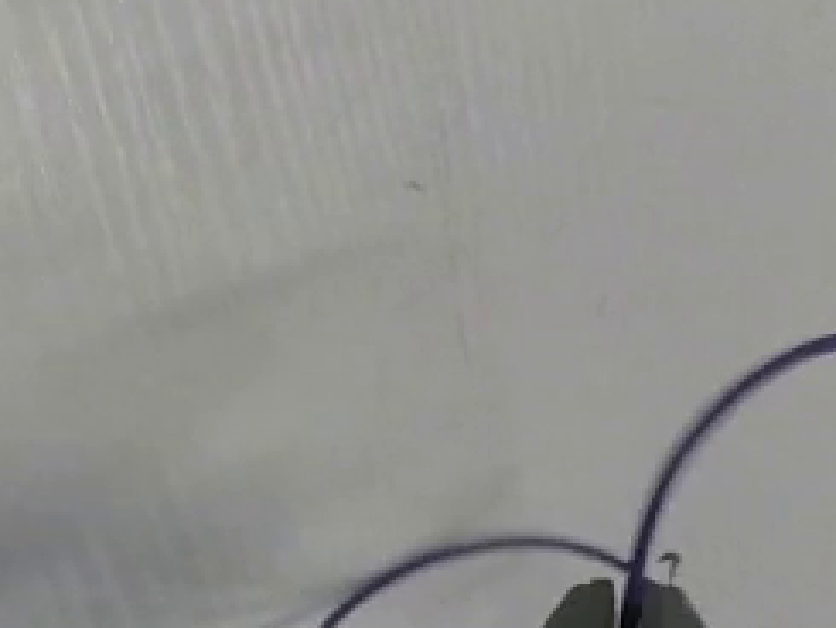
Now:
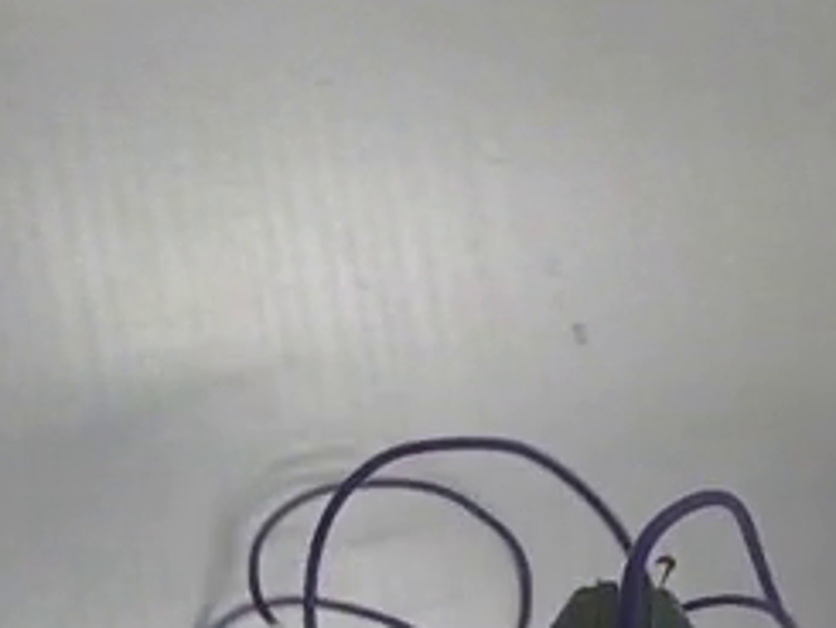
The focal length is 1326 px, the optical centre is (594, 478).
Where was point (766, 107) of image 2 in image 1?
[285, 132]
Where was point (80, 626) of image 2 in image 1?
out of view
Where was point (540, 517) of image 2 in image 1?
out of view
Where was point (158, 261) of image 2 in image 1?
out of view
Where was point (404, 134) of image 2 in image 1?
out of view
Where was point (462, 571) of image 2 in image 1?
out of view
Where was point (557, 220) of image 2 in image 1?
out of view
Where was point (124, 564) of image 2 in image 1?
out of view
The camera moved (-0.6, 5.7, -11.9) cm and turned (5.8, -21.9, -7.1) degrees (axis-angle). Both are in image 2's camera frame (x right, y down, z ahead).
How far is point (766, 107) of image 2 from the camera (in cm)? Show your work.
In image 1: (285, 132)
Lens distortion: small
Corrected for the turn = (285, 132) rotated by (-5.8, 21.9, 7.1) degrees = (835, 273)
Parallax in y = 273 - 107 = 166 px
Pixels from centre = 273 - 478 = -205 px
Depth = (focal length * move down - pixels from centre * move ahead) / parallax = (1326 * 5.7 - (-205) * (-11.9)) / 166 = (7558.2 - 2439.5) / 166 = 5118.7 / 166 = 30.8 cm
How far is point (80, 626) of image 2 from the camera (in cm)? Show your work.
In image 1: out of view, so can't triangulate
Depth ~ 24.9 cm
